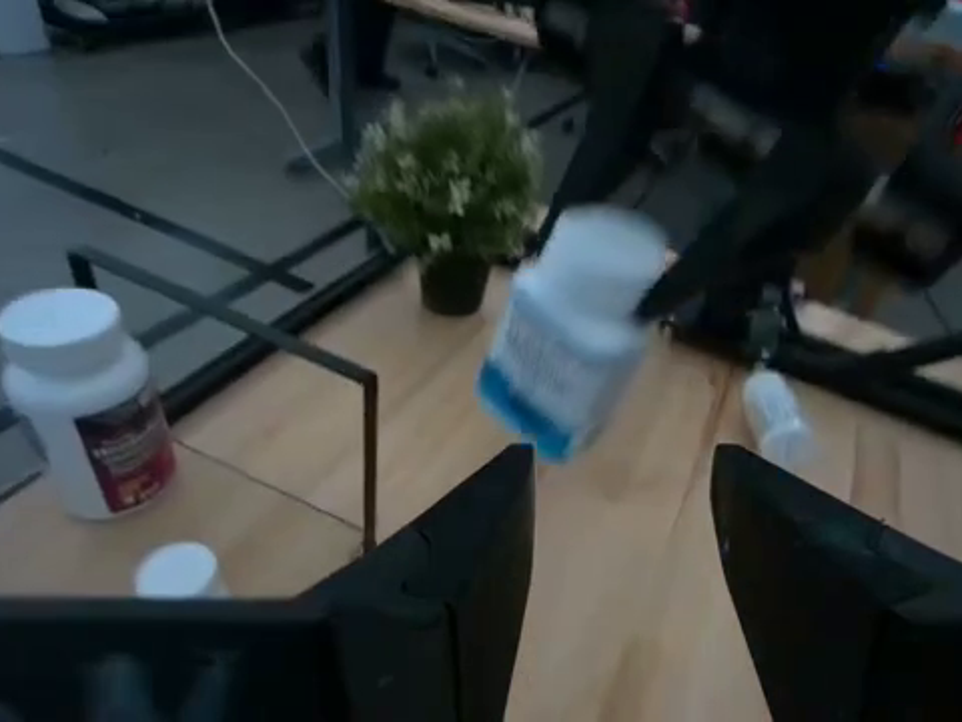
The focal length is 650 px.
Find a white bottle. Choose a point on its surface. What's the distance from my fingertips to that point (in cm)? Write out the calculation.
Where the fingertips would meet: at (633, 480), depth ≈ 11.0 cm
White bottle: at (77, 372), depth ≈ 32.7 cm
Ahead = object depth − fingertip depth = 32.7 − 11.0 = 21.7 cm
Right of the fingertips ≈ -26.2 cm
Down from the fingertips ≈ -1.7 cm
Straight-line distance = √(ahead² + right² + down²) = √(21.7² + (-26.2)² + (-1.7)²) = 34.1 cm
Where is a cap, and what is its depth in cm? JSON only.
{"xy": [175, 574], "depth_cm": 30.0}
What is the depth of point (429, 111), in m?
0.57
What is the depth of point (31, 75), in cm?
302.6
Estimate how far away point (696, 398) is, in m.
0.66
